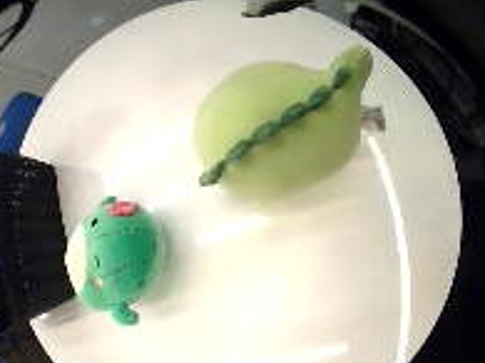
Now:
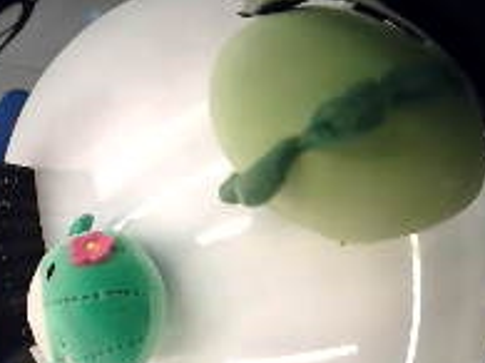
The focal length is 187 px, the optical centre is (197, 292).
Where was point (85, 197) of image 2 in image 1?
[105, 187]
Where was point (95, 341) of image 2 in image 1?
[121, 259]
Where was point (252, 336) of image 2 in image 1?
[223, 273]
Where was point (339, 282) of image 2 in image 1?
[276, 231]
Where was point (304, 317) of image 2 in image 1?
[256, 256]
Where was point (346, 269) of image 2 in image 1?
[280, 222]
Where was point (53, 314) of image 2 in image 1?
[94, 245]
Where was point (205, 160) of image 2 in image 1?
[191, 162]
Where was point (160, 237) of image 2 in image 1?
[161, 211]
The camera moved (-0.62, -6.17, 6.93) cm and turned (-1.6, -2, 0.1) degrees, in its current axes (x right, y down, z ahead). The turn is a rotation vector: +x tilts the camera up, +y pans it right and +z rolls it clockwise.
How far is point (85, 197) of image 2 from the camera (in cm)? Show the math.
Match in image 1: (105, 187)
Lens distortion: too large to triangulate
Estimated depth: about 18.2 cm
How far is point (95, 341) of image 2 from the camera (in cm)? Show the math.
Match in image 1: (121, 259)
Lens distortion: too large to triangulate
Estimated depth: about 9.4 cm
